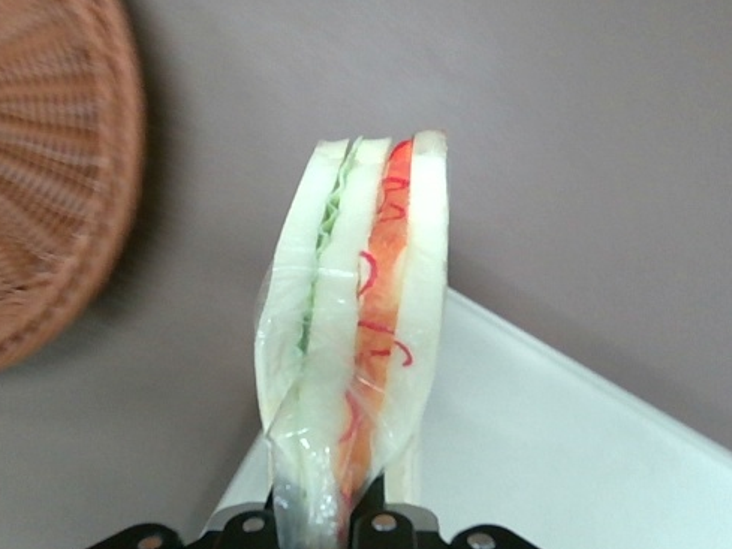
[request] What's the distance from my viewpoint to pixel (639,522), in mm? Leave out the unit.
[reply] 359
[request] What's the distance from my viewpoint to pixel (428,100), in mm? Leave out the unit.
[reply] 330
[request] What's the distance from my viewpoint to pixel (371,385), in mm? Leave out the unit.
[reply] 144
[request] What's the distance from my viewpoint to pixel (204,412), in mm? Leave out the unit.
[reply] 369
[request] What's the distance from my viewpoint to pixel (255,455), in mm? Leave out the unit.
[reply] 368
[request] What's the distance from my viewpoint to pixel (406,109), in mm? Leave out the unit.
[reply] 332
